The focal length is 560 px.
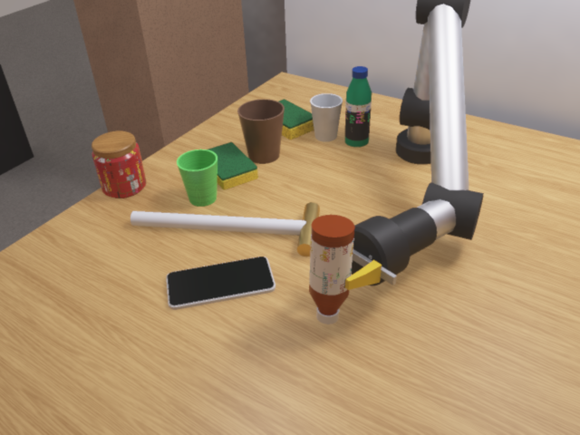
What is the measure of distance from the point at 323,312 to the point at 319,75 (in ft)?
2.85

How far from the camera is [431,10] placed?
96.1 cm

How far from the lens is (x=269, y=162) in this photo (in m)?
1.11

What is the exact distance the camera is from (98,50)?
2073mm

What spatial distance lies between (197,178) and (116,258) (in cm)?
19.1

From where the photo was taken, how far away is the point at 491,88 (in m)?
1.22

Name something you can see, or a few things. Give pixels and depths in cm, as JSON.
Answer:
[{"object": "sponge", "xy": [233, 166], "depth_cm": 105.2}, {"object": "cup", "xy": [326, 116], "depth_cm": 112.2}, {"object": "bottle", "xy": [358, 109], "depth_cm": 109.2}]

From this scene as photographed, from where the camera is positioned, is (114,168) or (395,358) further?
(114,168)

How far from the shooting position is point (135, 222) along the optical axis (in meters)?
0.94

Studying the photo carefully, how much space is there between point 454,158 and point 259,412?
471 mm

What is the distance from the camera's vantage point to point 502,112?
4.052ft

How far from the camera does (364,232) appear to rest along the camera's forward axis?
2.388 ft

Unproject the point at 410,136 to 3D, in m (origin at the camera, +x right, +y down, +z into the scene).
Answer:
(0.231, -0.155, 1.081)

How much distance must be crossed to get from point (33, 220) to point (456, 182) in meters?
2.20

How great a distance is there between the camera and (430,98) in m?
0.92

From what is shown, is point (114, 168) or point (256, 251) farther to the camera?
point (114, 168)

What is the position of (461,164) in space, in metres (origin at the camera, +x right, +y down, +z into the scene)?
(0.259, -0.080, 0.855)

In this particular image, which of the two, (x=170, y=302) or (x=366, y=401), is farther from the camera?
(x=170, y=302)
